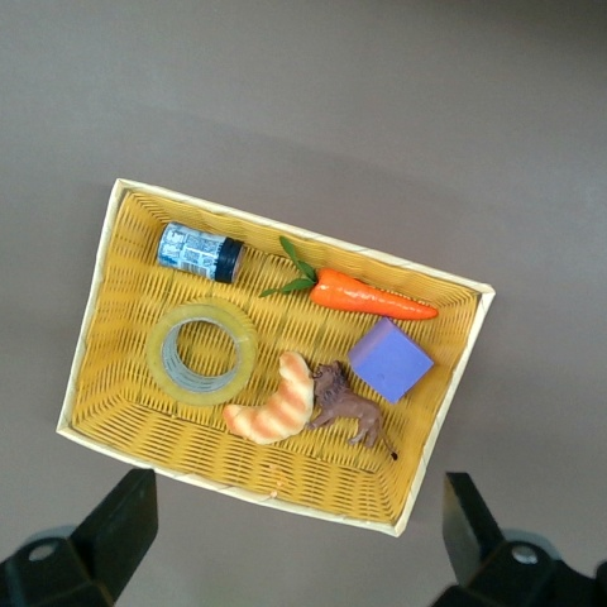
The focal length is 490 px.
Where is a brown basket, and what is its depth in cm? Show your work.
Position in the image: (119, 414)
Edge pixels: (87, 308), (445, 416)
Size in the image = √((445 - 87)² + (416 - 308)²) = 374 px
Actual size ≈ 38.2 cm
Distance from the camera = focal length × actual size / size in the image = 490 × 38.2 / 374 = 50.0 cm
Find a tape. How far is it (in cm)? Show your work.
Position in the image: (191, 388)
Edge pixels: (147, 352), (256, 352)
Size in the image = 256 - 147 = 109 px
Actual size ≈ 11.2 cm
Distance from the camera = focal length × actual size / size in the image = 490 × 11.2 / 109 = 50.3 cm
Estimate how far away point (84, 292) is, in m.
0.548
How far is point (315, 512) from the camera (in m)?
0.522
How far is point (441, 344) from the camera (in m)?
0.538
